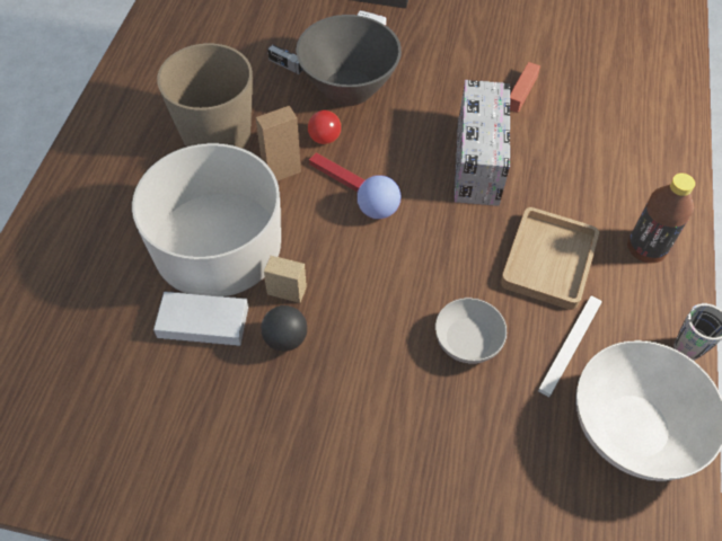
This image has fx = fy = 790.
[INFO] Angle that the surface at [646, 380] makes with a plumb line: 50°
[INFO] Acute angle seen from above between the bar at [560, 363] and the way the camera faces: 31°
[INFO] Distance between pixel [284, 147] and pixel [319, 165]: 3.3 inches
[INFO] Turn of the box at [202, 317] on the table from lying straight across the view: 6°
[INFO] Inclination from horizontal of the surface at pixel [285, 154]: 90°
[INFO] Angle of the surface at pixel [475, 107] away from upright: 90°
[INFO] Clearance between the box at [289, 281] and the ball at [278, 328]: 1.2 inches
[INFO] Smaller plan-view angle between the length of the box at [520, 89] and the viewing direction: 25°
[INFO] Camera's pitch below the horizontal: 57°
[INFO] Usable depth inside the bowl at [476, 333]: 1.1 inches
